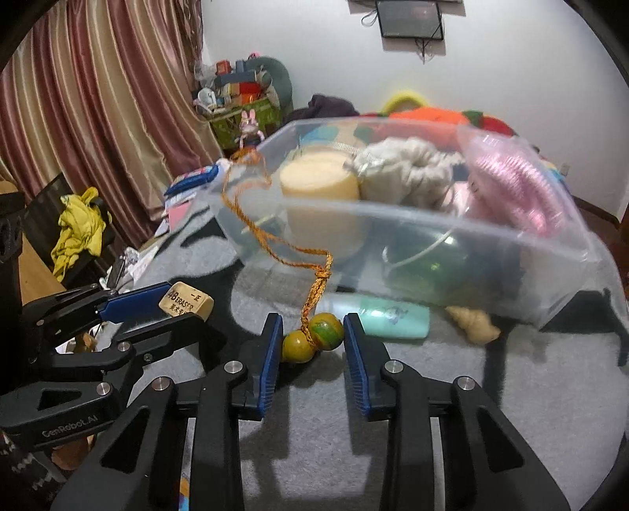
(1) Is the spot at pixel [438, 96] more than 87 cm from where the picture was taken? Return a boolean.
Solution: true
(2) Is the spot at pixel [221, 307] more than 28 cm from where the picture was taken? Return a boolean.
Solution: false
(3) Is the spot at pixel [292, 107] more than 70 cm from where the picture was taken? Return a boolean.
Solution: true
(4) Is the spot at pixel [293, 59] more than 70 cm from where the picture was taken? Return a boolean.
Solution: true
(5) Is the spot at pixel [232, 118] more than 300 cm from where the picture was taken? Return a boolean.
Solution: false
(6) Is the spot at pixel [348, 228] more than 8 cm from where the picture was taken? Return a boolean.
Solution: true
